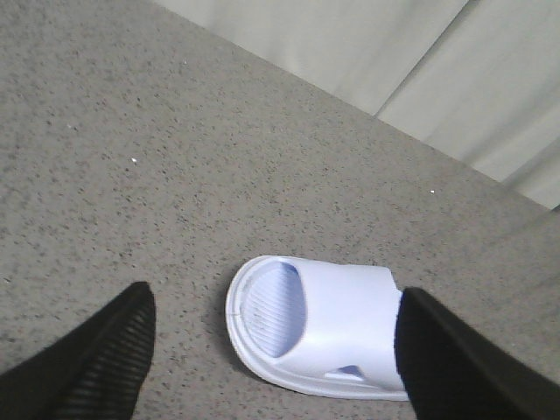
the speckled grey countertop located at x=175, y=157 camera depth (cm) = 37
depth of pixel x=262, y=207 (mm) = 389
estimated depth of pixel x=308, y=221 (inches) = 16
